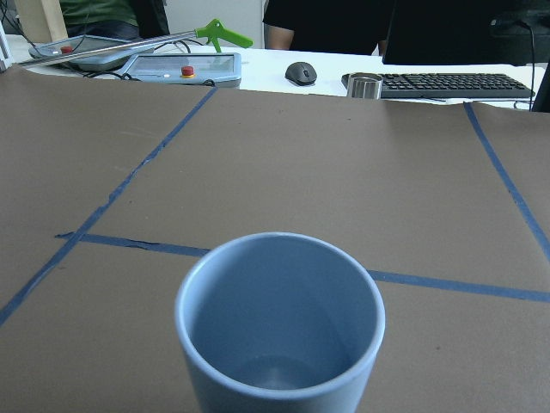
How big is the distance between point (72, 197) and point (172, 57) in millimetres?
792

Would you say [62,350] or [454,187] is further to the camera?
[454,187]

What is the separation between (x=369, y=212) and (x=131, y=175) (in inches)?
9.96

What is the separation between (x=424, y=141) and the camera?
51.0 centimetres

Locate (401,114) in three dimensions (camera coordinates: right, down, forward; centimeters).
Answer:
(18.5, -13.4, 58.7)

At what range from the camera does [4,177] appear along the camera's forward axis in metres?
0.416

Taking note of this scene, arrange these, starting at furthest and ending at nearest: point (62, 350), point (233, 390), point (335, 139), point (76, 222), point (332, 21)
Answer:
point (332, 21) → point (335, 139) → point (76, 222) → point (62, 350) → point (233, 390)

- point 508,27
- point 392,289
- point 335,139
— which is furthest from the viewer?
point 508,27

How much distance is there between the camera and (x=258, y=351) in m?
0.204

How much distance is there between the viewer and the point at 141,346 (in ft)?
0.825

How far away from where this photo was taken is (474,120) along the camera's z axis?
57.2cm

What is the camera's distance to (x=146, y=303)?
0.280m

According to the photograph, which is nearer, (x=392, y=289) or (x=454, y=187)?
(x=392, y=289)

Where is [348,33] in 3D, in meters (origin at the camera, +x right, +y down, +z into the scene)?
(0.255, -0.602, 1.399)

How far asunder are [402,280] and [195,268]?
19.5 cm

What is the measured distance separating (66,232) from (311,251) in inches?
10.12

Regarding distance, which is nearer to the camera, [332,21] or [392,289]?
[392,289]

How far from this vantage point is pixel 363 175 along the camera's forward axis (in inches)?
17.12

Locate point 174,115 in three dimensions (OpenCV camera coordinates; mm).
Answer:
(-143, -127, 563)

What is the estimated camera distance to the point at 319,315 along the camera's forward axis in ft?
0.611

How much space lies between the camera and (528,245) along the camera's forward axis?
342 millimetres

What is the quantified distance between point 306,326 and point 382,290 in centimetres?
12.2

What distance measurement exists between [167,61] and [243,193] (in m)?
0.779
